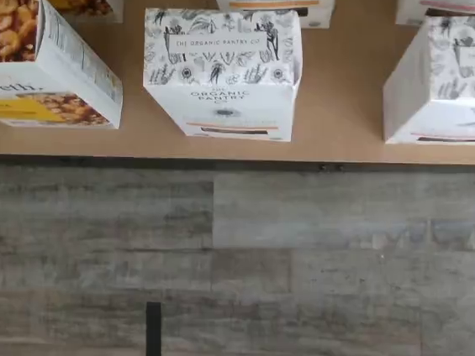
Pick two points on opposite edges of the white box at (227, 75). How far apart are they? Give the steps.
True size ≈ 12.2 cm
Edge pixels: (144, 74), (300, 76)
Apparent size = √((300 − 144)² + (76 − 74)²) = 156 px
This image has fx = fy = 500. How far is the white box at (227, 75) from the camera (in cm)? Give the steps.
Depth = focal length × true size / apparent size = 500 × 12.2 / 156 = 39.1 cm
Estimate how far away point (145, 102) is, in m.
0.588
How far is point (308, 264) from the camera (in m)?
0.615
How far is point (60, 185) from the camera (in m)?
0.662
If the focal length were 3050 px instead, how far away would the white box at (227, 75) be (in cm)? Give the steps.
Depth = focal length × true size / apparent size = 3050 × 12.2 / 156 = 238.5 cm
